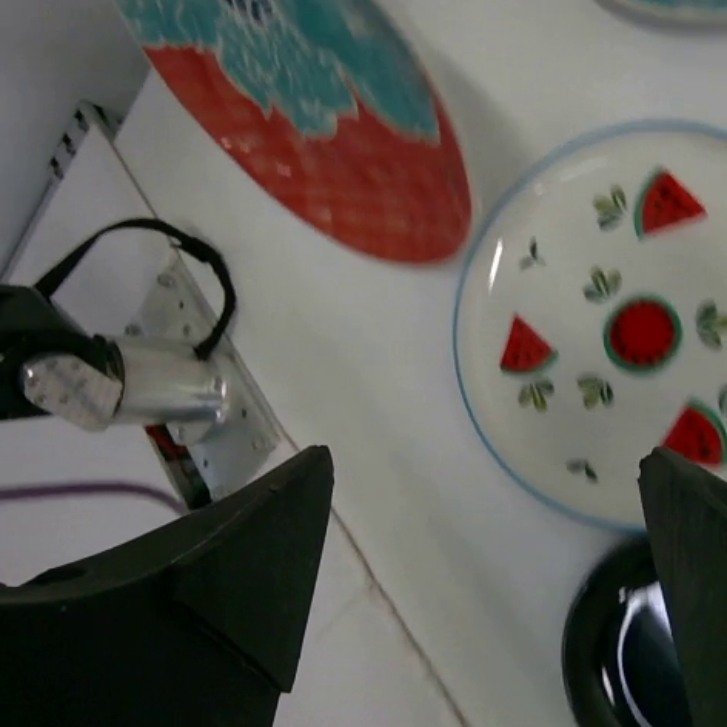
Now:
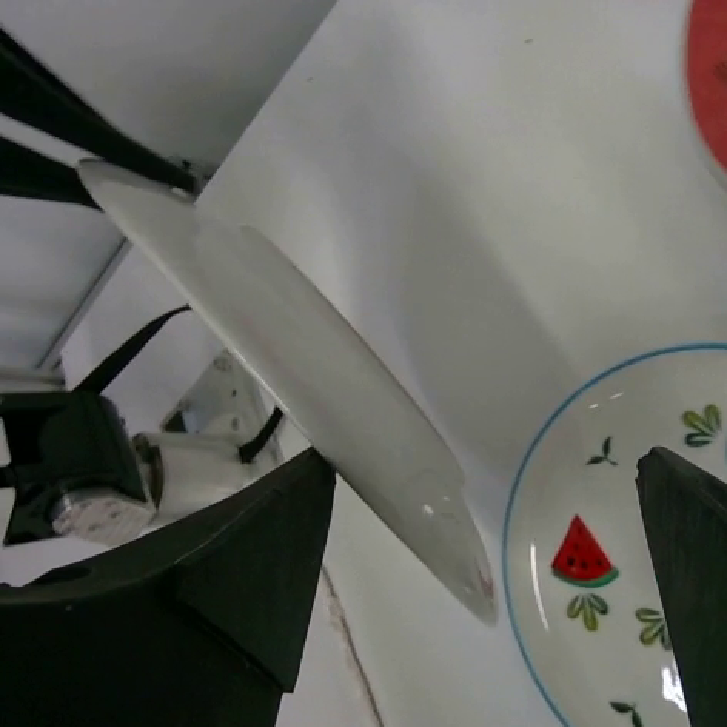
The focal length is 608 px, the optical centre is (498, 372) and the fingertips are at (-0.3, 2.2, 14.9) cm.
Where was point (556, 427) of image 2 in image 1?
[488, 240]
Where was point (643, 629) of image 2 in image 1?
[585, 395]
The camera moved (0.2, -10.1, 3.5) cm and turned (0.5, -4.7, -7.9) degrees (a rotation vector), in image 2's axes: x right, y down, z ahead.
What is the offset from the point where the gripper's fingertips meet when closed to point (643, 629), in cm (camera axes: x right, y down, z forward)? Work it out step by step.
In image 1: (585, 395)
Lens distortion: small
With the camera's turn undone = (585, 395) rotated by (-0.5, 4.7, 7.9) degrees = (632, 416)
Parallax in y = 416 - 629 = -213 px
Pixels from centre = 416 - 372 = 44 px
Depth = (focal length * move down - pixels from centre * move ahead) / parallax = (608 * (-10.1) - 44 * 3.5) / (-213) = (-6140.8 - 154) / (-213) = -6294.8 / (-213) = 29.6 cm
Right of the camera = (x - centre x) * depth / focal length = (643 - 498) * 29.6 / 608 = 7.1 cm
Down from the camera = (y - centre y) * depth / focal length = (629 - 372) * 29.6 / 608 = 12.5 cm
From the fingertips = (right, down, depth) - fingertips = (7.1, 12.5, 29.6) - (-0.3, 2.2, 14.9) = (7.4, 10.3, 14.7) cm
Between the fingers? no
